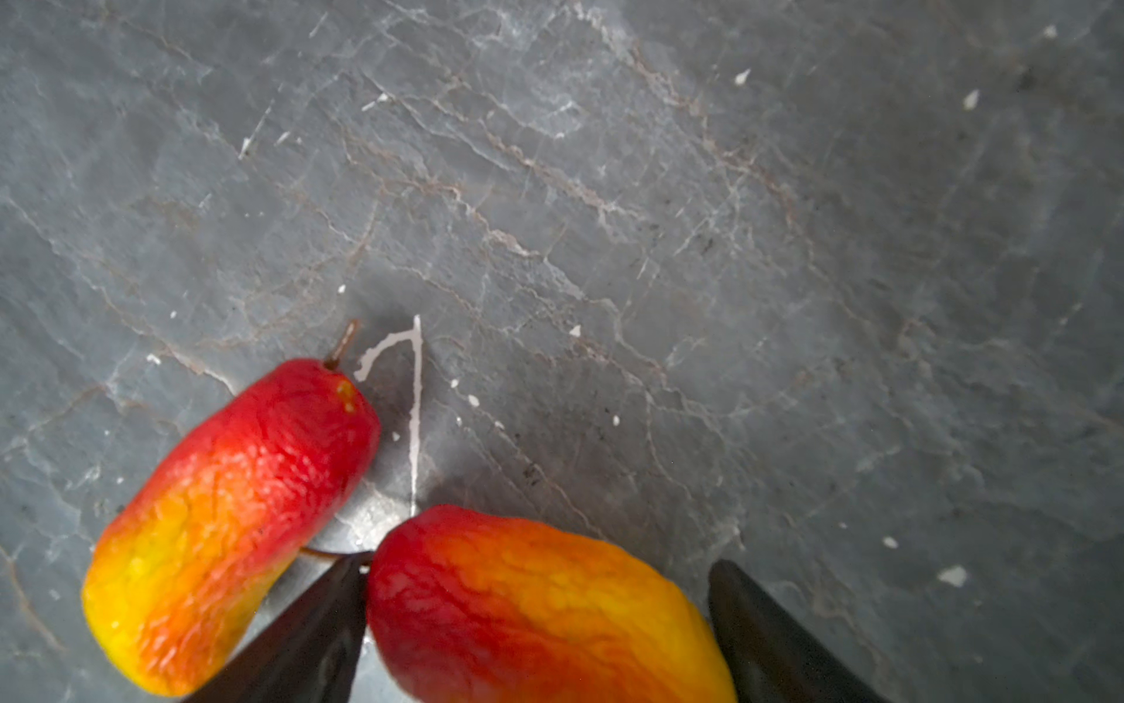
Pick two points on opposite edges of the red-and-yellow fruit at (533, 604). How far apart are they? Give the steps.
Actual size ≈ 6.5 cm
Edges: (367, 604), (691, 604)
Apparent size = 691 - 367 = 324 px
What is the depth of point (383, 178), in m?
0.116
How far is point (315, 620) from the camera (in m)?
0.073
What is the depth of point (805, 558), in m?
0.102
